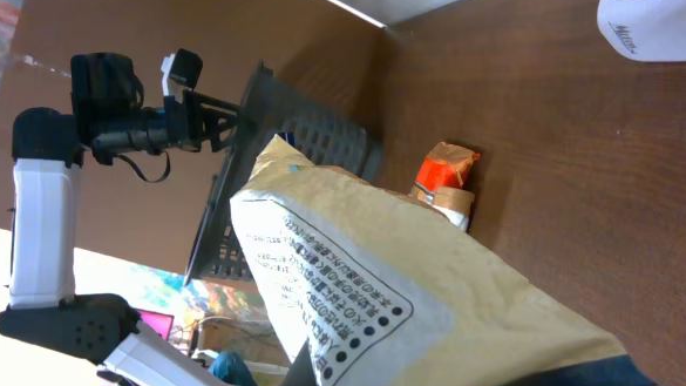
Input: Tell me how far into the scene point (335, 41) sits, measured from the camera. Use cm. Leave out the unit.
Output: 100.8
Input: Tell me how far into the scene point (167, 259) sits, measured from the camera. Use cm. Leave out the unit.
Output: 97.6
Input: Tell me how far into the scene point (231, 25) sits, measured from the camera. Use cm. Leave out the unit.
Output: 93.4
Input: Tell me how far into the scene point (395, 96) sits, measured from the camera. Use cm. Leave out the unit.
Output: 80.4
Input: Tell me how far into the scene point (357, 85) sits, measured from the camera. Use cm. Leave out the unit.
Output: 104.0
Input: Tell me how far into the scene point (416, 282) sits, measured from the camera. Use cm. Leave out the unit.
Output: 7.5
